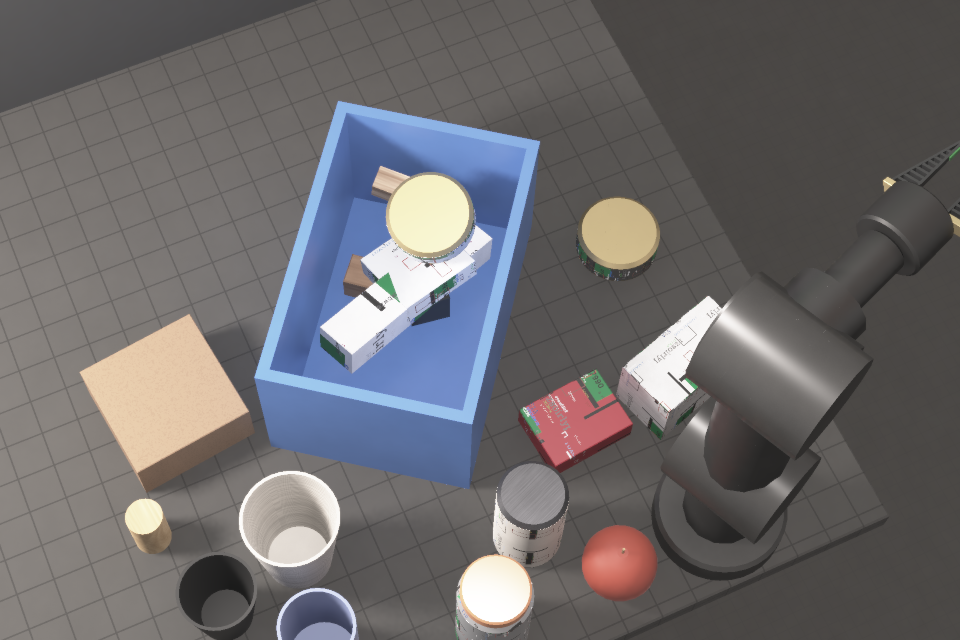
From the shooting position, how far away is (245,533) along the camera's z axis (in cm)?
155.0

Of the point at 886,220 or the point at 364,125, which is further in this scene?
the point at 364,125

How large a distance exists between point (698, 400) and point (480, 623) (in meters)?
0.349

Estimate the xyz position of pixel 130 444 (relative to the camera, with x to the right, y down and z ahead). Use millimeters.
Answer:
(-332, 118, 1635)

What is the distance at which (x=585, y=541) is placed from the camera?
1664mm

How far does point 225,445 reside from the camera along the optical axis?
1688mm

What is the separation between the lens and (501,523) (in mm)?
1574

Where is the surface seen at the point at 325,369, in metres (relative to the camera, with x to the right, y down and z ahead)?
(-0.155, 0.050, 1.732)

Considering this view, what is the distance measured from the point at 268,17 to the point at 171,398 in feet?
1.607

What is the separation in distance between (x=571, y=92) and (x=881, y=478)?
0.825m

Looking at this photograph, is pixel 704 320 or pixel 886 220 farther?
pixel 704 320

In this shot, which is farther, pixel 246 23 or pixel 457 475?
pixel 246 23

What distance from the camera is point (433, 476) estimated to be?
1674 mm

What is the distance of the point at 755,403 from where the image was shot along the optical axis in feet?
4.222

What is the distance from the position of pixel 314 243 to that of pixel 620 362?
0.338 metres

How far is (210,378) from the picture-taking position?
1666mm

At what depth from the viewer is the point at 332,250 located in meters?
1.751
